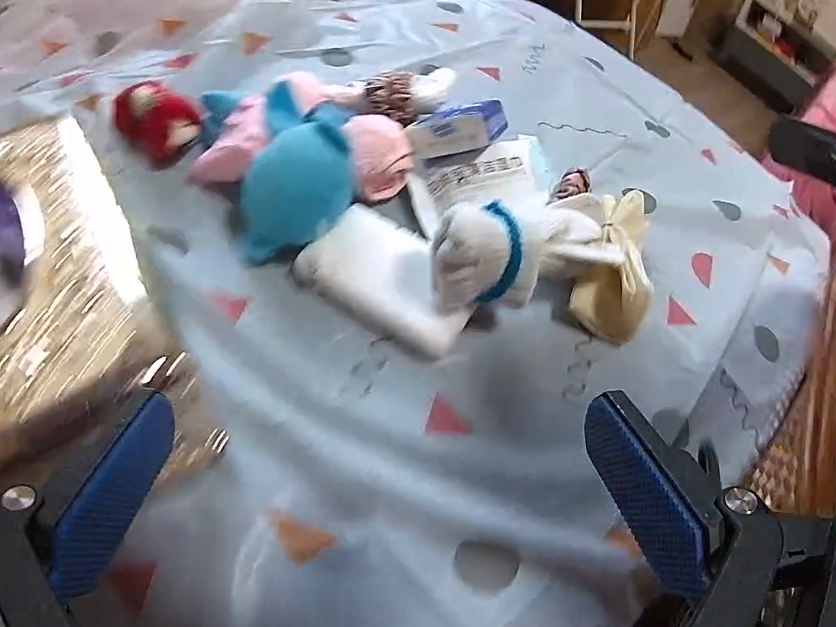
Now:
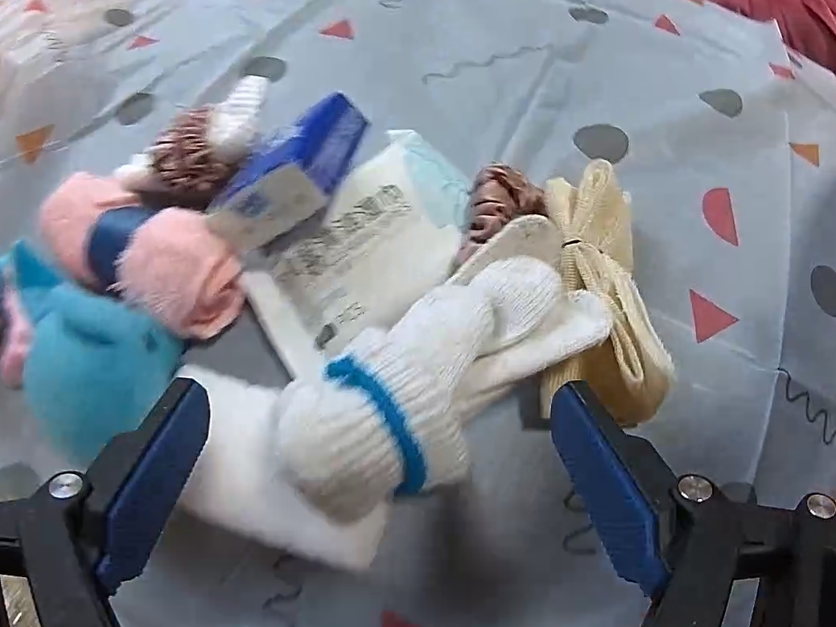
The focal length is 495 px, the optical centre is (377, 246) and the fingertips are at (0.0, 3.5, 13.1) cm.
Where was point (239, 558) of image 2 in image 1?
[343, 331]
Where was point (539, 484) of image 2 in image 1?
[553, 354]
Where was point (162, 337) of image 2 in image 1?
[353, 182]
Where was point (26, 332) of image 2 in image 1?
[258, 135]
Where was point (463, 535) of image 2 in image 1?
[499, 365]
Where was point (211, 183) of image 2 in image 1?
[399, 117]
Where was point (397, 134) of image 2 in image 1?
[524, 137]
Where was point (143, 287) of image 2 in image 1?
[352, 148]
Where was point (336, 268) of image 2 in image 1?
[475, 186]
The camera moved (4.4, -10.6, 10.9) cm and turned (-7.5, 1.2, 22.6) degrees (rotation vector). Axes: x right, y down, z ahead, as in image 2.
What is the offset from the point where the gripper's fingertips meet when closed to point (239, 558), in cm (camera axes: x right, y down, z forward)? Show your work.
In image 1: (343, 331)
Lens distortion: too large to triangulate
Depth ≈ 16.0 cm
Right of the camera ≈ -5.4 cm
Down from the camera ≈ 12.2 cm
From the fingertips = (right, down, depth) - fingertips = (-5.4, 12.2, 16.0) - (0.0, 3.5, 13.1) = (-5.4, 8.7, 2.9) cm
Between the fingers? no
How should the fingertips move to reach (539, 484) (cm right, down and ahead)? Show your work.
In image 1: (553, 354)
Lens distortion: too large to triangulate
Depth ≈ 16.5 cm
Right of the camera ≈ 6.1 cm
Down from the camera ≈ 9.0 cm
From the fingertips = (right, down, depth) - fingertips = (6.1, 9.0, 16.5) - (0.0, 3.5, 13.1) = (6.1, 5.5, 3.4) cm
Between the fingers? no
